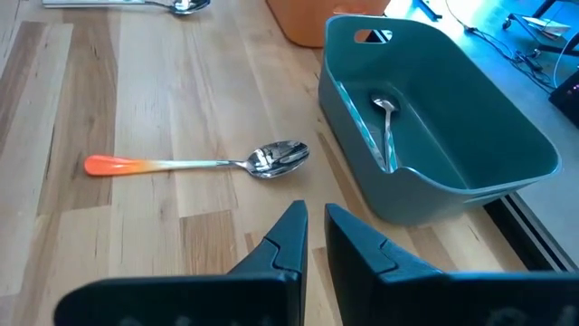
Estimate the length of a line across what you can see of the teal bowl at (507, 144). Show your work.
Actual span ≈ 15.2 cm
Edges: (339, 146), (485, 75)
Apparent span = √((485 - 339)² + (146 - 75)²) = 162 px
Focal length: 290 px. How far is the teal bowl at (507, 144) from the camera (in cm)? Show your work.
Depth = focal length · actual span / apparent span = 290 · 15.2 / 162 = 27.2 cm
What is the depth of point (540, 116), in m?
2.081
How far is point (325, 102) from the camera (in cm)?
30.0
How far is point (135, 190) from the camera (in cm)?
21.7
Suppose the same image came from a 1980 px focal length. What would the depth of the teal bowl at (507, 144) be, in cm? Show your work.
Depth = focal length · actual span / apparent span = 1980 · 15.2 / 162 = 185.8 cm
